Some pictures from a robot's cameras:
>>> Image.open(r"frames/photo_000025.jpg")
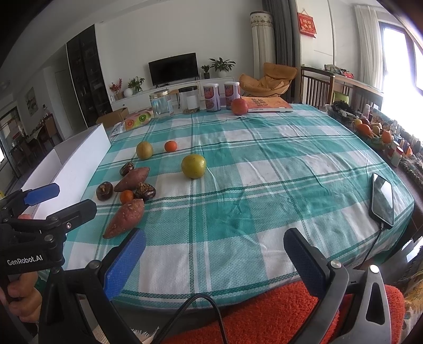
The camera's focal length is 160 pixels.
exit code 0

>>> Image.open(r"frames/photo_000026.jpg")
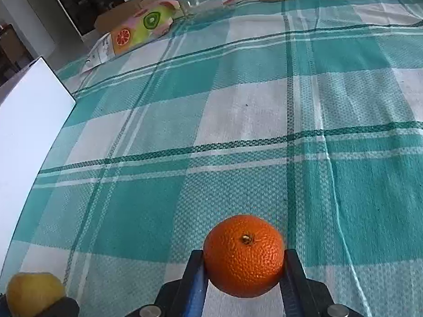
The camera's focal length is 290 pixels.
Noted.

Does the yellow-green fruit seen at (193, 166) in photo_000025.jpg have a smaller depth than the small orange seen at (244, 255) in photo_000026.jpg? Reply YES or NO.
NO.
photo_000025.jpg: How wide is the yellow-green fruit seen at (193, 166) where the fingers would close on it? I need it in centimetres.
5.0 centimeters.
